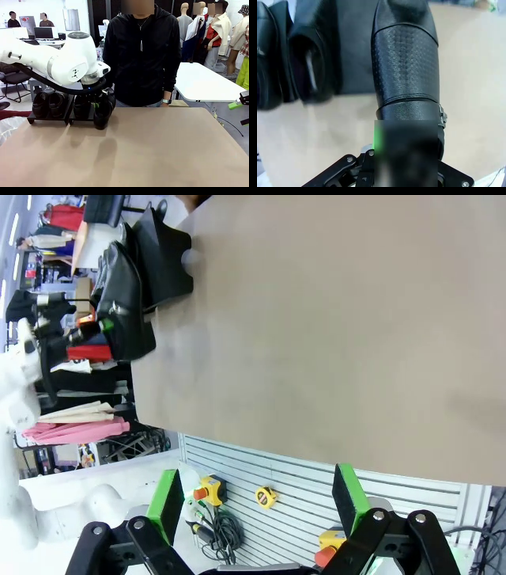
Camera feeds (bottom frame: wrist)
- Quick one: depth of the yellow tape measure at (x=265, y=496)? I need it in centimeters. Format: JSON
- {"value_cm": 74.4}
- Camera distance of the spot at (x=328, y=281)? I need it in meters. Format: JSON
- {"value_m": 0.400}
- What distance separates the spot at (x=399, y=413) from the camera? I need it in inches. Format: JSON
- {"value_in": 13.6}
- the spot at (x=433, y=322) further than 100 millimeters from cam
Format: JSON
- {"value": true}
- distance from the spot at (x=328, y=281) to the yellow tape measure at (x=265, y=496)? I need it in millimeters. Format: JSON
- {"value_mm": 572}
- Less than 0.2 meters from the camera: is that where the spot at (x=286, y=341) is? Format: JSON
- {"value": false}
